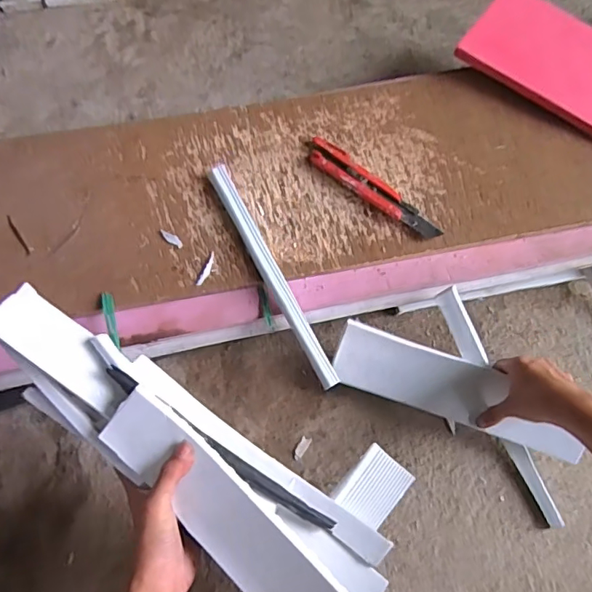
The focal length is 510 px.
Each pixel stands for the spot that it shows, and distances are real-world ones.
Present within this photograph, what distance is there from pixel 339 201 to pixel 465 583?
1.405ft

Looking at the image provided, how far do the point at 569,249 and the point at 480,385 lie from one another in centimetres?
18.4

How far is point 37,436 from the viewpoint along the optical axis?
1.891 feet

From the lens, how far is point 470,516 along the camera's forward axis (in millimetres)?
493

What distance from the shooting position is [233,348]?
1.953 ft

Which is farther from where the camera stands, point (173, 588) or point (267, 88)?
point (267, 88)

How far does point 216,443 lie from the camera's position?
414 mm

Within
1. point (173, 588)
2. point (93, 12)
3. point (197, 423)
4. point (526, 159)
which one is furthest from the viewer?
point (93, 12)

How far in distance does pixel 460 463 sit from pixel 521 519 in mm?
84

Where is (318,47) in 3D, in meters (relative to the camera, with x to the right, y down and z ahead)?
(0.036, -0.332, 0.762)

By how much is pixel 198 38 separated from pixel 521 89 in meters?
0.443

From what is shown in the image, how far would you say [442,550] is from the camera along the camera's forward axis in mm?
482

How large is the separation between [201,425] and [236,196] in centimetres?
27.0

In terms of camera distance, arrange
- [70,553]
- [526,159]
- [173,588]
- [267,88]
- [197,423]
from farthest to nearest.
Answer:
[267,88]
[526,159]
[70,553]
[197,423]
[173,588]

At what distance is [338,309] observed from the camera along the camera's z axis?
1.821ft

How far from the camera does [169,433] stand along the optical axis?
39.6 cm

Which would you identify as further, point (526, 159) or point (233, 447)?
point (526, 159)

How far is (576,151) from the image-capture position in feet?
1.881

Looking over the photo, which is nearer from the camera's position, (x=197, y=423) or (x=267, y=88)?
(x=197, y=423)

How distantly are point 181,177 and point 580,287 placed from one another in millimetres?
477

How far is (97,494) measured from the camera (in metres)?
0.541

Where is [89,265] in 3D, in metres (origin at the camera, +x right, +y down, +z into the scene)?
(-0.214, -0.027, 0.573)

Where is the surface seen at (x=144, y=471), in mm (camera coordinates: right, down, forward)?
(-119, 140, 399)
